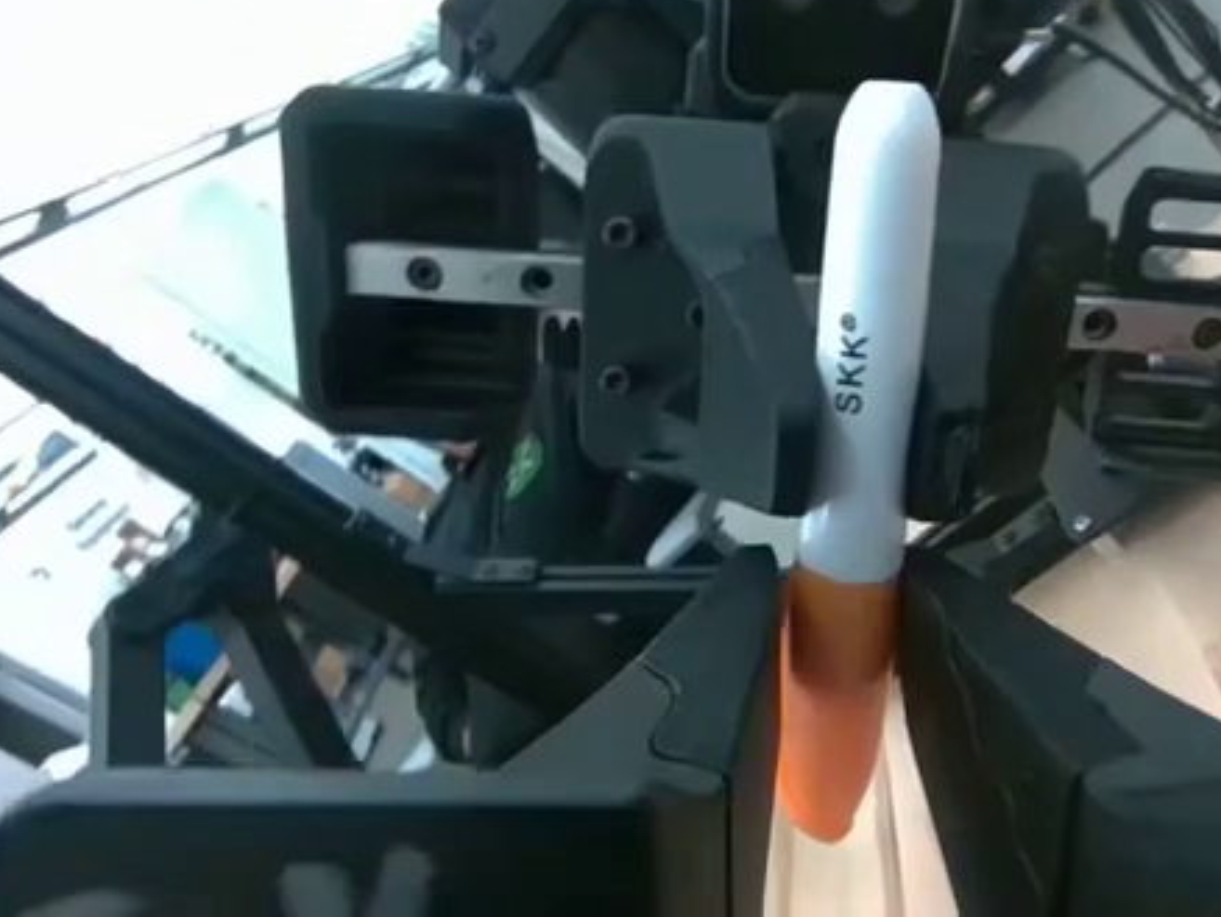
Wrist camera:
Q1. How much distance separates the camera from the orange-white marker? Use millimeters. Digits only.
A1. 97

Q2. Roughly how long would you say the orange-white marker is? Use millimeters. Digits only.
A2. 84

